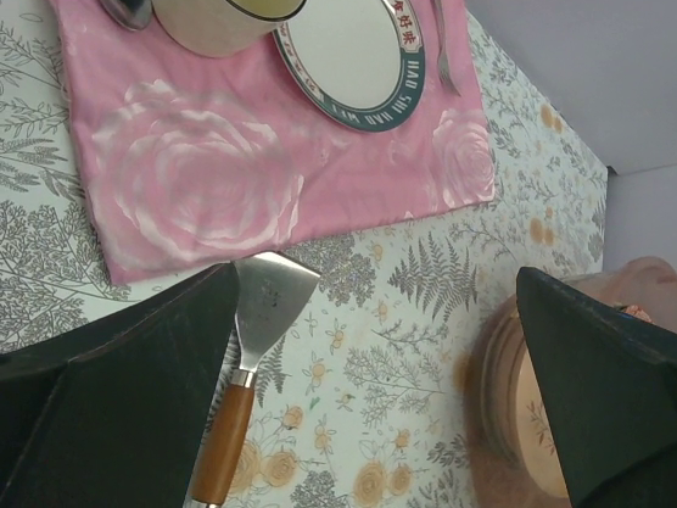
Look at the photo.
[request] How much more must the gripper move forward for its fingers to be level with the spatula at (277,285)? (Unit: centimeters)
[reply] 12.9 cm.
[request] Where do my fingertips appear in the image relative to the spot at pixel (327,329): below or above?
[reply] In the image, the fingertips are above the spot at pixel (327,329).
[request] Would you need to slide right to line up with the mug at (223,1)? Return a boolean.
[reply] False
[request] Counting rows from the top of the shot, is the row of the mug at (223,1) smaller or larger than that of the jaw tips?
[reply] The row number is smaller for the mug at (223,1).
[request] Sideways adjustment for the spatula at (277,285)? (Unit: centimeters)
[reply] 8.5 cm to the left, roughly.
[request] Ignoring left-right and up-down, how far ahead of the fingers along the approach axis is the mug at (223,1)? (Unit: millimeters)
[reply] Estimated 216 mm.
